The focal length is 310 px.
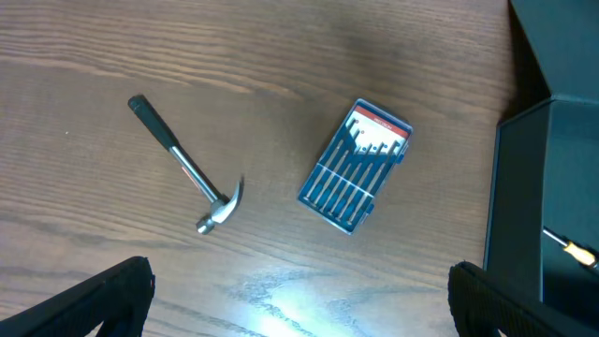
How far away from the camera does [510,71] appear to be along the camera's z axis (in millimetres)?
338

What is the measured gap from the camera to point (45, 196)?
0.352 metres

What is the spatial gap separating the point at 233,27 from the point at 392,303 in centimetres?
36.2

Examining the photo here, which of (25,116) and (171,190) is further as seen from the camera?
(25,116)

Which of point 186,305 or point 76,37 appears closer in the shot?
point 186,305

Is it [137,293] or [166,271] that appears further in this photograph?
[166,271]

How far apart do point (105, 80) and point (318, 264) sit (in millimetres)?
338

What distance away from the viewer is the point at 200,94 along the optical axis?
0.359 meters

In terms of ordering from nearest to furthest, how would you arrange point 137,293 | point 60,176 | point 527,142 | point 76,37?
point 137,293 < point 527,142 < point 60,176 < point 76,37

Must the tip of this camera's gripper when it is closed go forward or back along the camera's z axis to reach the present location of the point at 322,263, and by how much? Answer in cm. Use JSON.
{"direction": "forward", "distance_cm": 22.4}

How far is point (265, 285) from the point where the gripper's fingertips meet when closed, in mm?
244

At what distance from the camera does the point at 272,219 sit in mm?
329

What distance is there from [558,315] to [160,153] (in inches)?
14.29

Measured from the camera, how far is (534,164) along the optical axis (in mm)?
255

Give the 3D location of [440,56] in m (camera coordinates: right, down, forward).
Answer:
(0.159, -0.129, 0.346)

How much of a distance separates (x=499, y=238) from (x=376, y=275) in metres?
0.123

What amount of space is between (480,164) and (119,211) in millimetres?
403

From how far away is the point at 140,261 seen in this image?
0.297 ft

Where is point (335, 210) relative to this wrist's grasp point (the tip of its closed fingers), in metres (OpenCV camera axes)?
(0.036, 0.009, 0.222)

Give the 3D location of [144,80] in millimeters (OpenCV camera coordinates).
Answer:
(-191, -107, 367)

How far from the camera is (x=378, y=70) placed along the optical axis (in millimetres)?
348

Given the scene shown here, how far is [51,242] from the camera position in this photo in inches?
13.48

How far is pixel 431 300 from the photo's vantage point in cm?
30.6

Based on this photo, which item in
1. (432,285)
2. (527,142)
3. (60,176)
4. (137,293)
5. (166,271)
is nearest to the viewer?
(137,293)

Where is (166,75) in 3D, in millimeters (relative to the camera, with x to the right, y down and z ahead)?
(-164, -113, 366)

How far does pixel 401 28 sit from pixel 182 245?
1.156 feet

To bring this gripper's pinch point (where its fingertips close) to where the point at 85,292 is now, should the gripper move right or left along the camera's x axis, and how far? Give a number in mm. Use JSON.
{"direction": "left", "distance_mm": 49}
